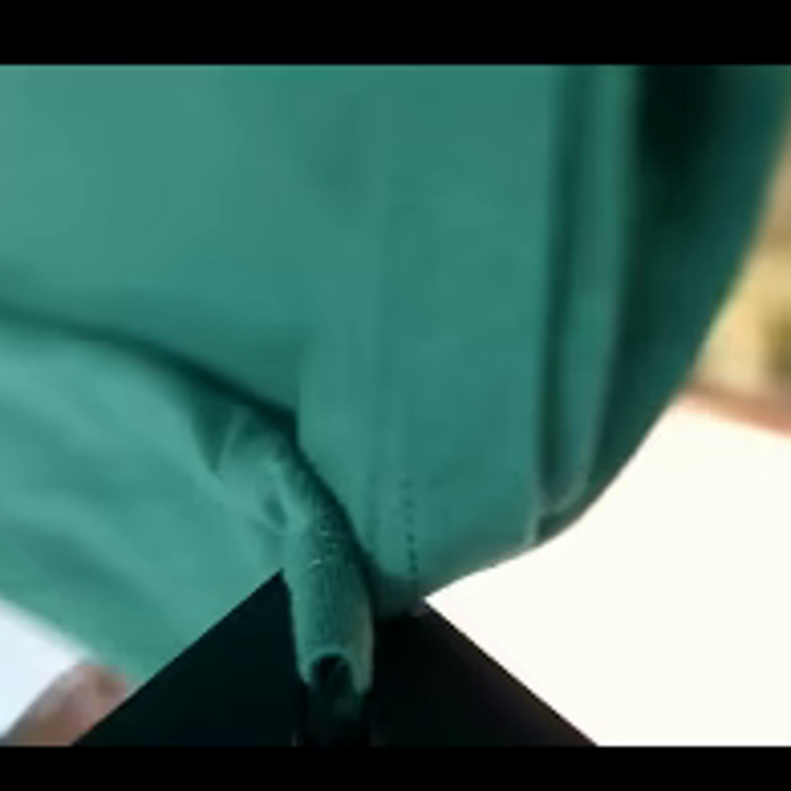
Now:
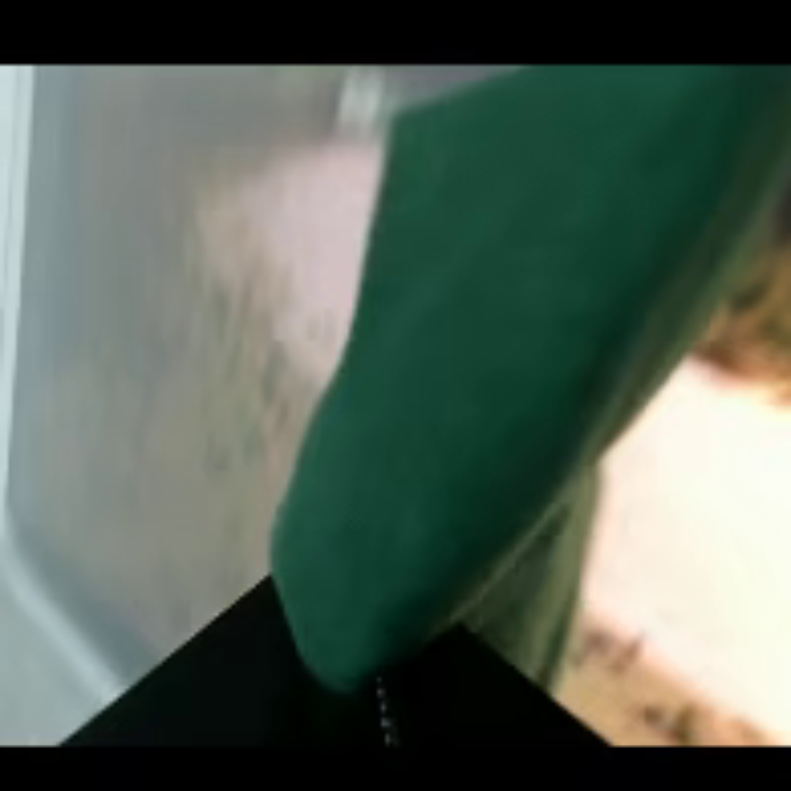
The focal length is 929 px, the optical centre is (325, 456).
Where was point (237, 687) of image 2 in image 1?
on the gripper
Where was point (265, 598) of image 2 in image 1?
on the gripper
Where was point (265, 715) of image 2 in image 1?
on the gripper
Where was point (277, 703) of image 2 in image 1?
on the gripper
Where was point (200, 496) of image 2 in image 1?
out of view
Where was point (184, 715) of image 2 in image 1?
on the gripper
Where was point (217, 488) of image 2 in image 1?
out of view
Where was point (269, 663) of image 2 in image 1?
on the gripper
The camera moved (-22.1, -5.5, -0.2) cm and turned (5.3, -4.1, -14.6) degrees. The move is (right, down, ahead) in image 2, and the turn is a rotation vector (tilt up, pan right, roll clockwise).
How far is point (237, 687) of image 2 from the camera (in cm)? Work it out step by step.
Same point in image 1: it moves with the camera, so can't triangulate
Estimated depth: about 13.2 cm
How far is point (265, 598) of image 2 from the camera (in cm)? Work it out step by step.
Same point in image 1: it moves with the camera, so can't triangulate
Estimated depth: about 16.8 cm
